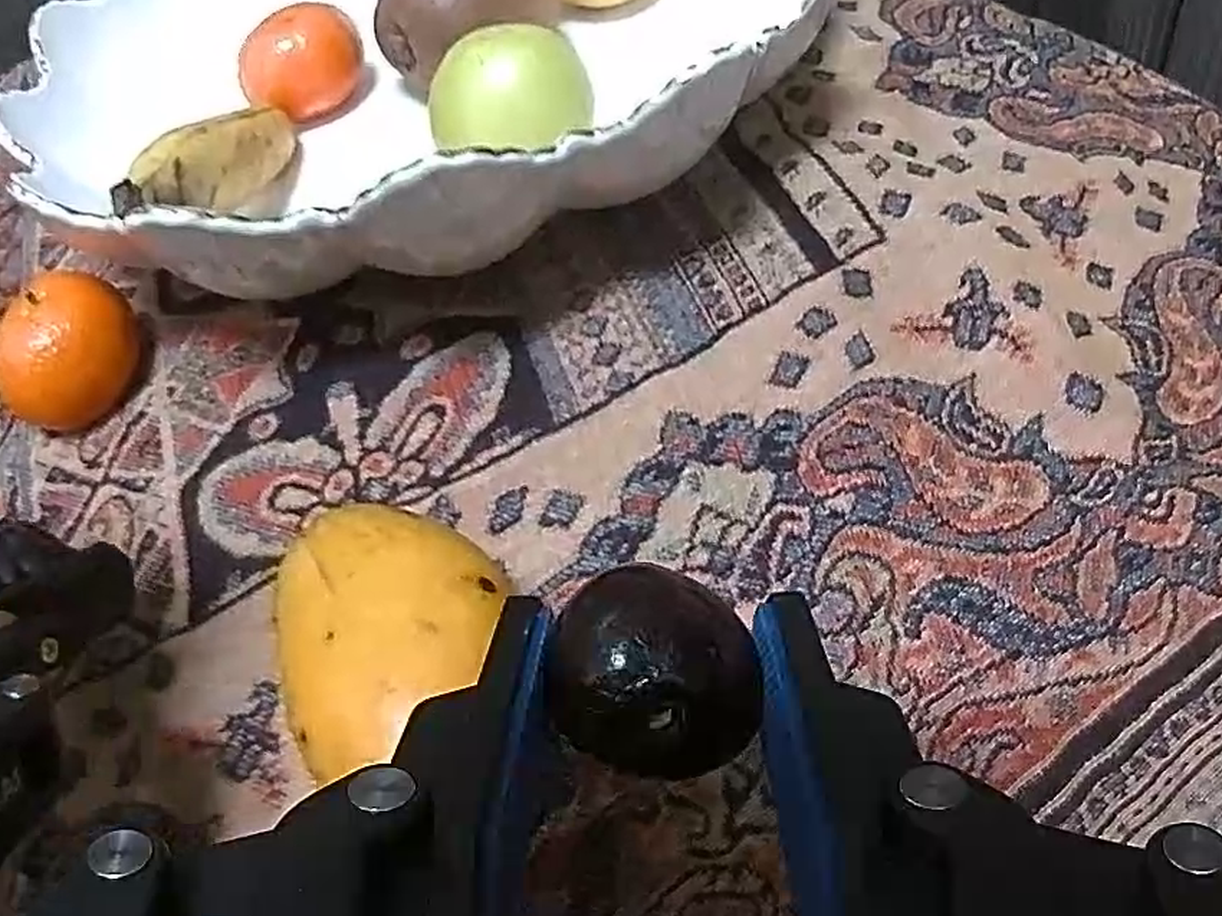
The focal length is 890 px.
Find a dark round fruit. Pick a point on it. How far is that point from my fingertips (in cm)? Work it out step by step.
Where the fingertips would meet: pixel (658, 630), depth ≈ 12.9 cm
Dark round fruit: pixel (650, 672), depth ≈ 10.1 cm
Forward = object depth − fingertip depth = 10.1 − 12.9 = -2.8 cm
Right of the fingertips ≈ -0.1 cm
Down from the fingertips ≈ -0.3 cm
Distance = √(forward² + right² + down²) = √((-2.8)² + (-0.1)² + (-0.3)²) = 2.8 cm
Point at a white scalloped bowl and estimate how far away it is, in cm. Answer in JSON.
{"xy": [131, 62], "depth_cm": 27.7}
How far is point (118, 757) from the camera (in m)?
0.162
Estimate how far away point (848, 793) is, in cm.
7.6
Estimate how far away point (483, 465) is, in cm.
20.4
